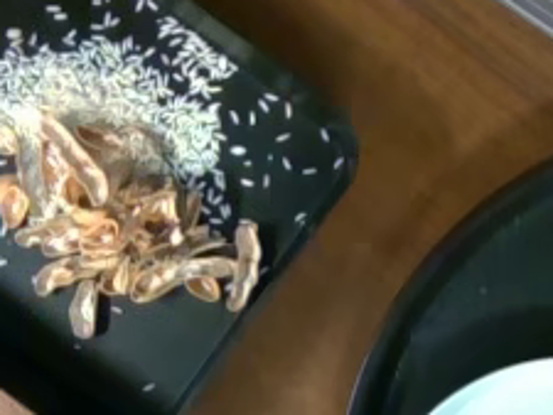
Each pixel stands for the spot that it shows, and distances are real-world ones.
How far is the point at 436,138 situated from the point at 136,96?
0.14 metres

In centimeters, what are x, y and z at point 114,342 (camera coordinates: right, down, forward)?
(-7.7, 6.6, 40.1)

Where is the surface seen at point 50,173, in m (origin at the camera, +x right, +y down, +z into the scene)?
(-0.103, -0.015, 0.399)

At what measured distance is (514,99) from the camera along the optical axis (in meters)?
0.37

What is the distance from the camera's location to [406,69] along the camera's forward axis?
382 mm

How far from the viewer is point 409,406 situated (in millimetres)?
373

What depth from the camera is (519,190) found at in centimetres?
35.7

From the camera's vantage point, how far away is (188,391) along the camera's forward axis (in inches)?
15.20

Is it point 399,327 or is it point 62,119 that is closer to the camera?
point 399,327

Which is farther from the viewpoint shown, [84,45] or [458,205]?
[84,45]

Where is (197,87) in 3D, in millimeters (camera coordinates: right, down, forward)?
(-35, -56, 396)

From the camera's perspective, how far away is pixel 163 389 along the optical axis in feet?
1.30

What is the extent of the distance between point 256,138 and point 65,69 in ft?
0.31

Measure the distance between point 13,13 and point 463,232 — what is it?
236mm

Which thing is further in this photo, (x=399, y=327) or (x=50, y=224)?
(x=50, y=224)

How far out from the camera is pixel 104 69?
0.40 metres

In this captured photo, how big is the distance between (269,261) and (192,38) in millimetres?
111

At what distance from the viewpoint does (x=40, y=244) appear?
1.332 feet

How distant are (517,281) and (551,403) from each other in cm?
6.1

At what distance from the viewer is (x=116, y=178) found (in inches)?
15.48

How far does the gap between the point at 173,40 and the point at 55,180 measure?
3.37 inches
